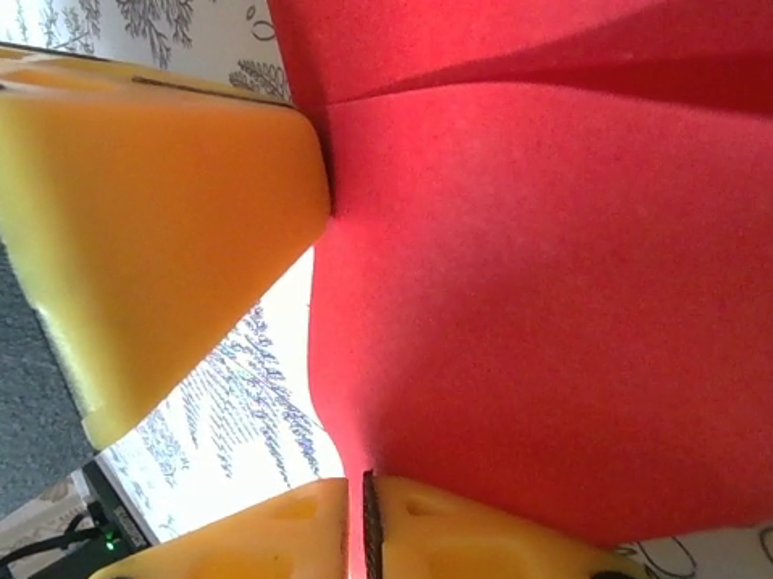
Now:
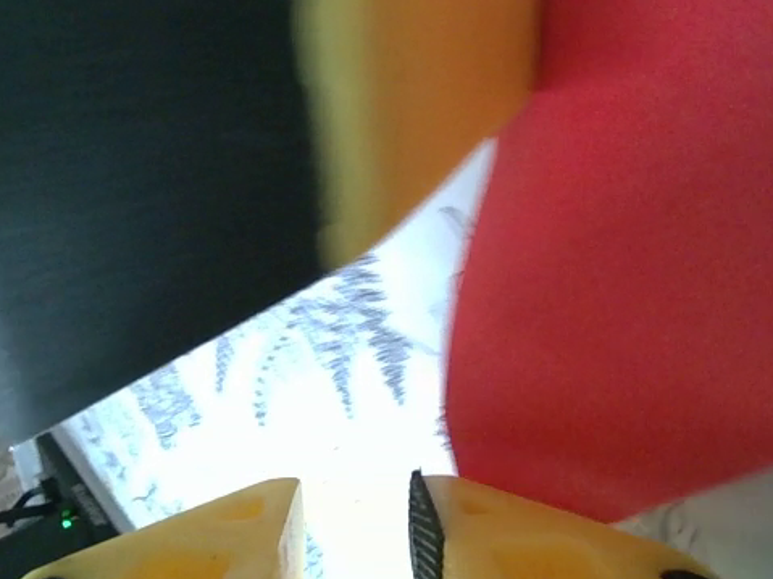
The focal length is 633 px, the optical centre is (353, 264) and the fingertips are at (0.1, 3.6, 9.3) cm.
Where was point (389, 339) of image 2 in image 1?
[296, 415]
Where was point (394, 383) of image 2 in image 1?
[308, 453]
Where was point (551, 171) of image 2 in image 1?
[368, 277]
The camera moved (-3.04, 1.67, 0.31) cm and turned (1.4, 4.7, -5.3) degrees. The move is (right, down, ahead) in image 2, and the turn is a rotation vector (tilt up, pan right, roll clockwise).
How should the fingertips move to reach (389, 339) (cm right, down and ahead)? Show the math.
Same point in image 1: (296, 415)
Lens distortion: small
Without the rotation = (296, 415) rotated by (-1.4, -4.7, 5.3) degrees = (228, 425)
Shift in x = 228 - 389 = -161 px
Pixels from centre = 228 - 353 = -125 px
Depth = (focal length * move right - pixels from centre * move ahead) / shift = (633 * (-3.04) - (-125) * 0.31) / (-161) = (-1924.32 - (-38.75)) / (-161) = -1885.57 / (-161) = 11.7 cm
Right of the camera = (x - centre x) * depth / focal length = (389 - 353) * 11.7 / 633 = 0.7 cm
Down from the camera = (y - centre y) * depth / focal length = (339 - 264) * 11.7 / 633 = 1.4 cm
From the fingertips = (right, down, depth) - fingertips = (0.7, 1.4, 11.7) - (0.1, 3.6, 9.3) = (0.6, -2.2, 2.4) cm
Is that point where the fingertips would close? no
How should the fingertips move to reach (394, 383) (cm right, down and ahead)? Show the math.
Same point in image 1: (308, 453)
Lens distortion: small
Without the rotation = (308, 453) rotated by (-1.4, -4.7, 5.3) degrees = (237, 465)
Shift in x = 237 - 394 = -157 px
Pixels from centre = 237 - 353 = -116 px
Depth = (focal length * move right - pixels from centre * move ahead) / shift = (633 * (-3.04) - (-116) * 0.31) / (-157) = (-1924.32 - (-35.96)) / (-157) = -1888.36 / (-157) = 12.0 cm
Right of the camera = (x - centre x) * depth / focal length = (394 - 353) * 12.0 / 633 = 0.8 cm
Down from the camera = (y - centre y) * depth / focal length = (383 - 264) * 12.0 / 633 = 2.3 cm
From the fingertips = (right, down, depth) - fingertips = (0.8, 2.3, 12.0) - (0.1, 3.6, 9.3) = (0.7, -1.3, 2.7) cm
Is that point where the fingertips would close? no
